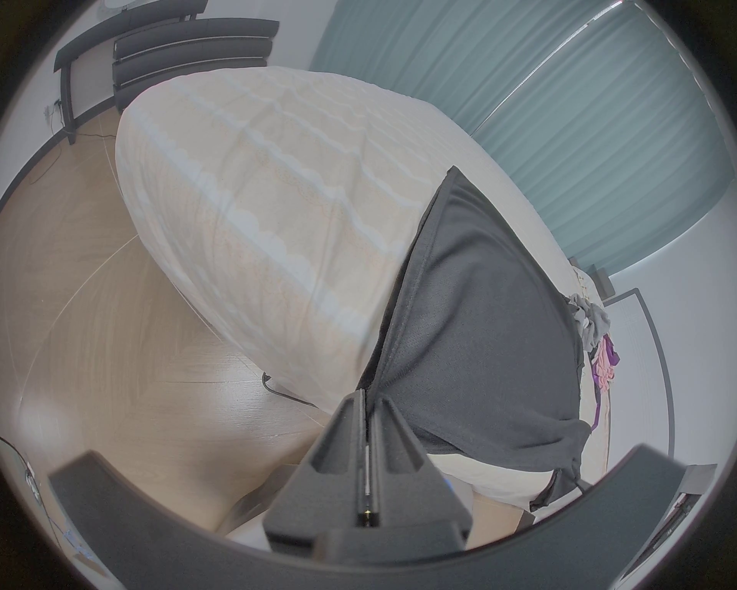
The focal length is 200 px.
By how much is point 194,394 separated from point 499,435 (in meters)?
0.583

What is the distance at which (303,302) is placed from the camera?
12.8 centimetres

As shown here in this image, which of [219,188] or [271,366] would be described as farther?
[271,366]

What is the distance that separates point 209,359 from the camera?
39.5cm

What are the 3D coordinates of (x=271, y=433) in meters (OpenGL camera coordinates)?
(-0.235, -0.340, -0.399)

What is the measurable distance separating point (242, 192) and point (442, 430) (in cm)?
24.2

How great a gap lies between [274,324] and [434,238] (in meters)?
0.166

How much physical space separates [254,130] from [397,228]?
18.9 cm

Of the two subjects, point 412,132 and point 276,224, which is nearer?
point 276,224

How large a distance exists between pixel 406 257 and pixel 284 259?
106mm

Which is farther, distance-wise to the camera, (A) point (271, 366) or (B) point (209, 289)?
(A) point (271, 366)

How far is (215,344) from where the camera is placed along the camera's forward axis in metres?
0.416

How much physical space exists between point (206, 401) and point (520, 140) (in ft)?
6.766

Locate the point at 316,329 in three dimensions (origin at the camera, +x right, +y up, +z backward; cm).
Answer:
(-3.4, -2.3, -13.0)

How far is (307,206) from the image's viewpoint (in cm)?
15.1

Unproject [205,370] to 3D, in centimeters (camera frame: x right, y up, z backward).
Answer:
(-39.1, -18.3, -38.0)

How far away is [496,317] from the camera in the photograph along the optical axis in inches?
8.01

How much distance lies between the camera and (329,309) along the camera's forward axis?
0.132 metres

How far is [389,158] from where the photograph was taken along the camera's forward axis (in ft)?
0.823

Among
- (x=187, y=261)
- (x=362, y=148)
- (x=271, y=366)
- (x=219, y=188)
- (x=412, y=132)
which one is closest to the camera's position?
(x=219, y=188)

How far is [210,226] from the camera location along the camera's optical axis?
11.9 cm

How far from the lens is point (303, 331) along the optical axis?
0.428ft

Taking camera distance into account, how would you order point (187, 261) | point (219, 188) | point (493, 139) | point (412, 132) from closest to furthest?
1. point (219, 188)
2. point (187, 261)
3. point (412, 132)
4. point (493, 139)
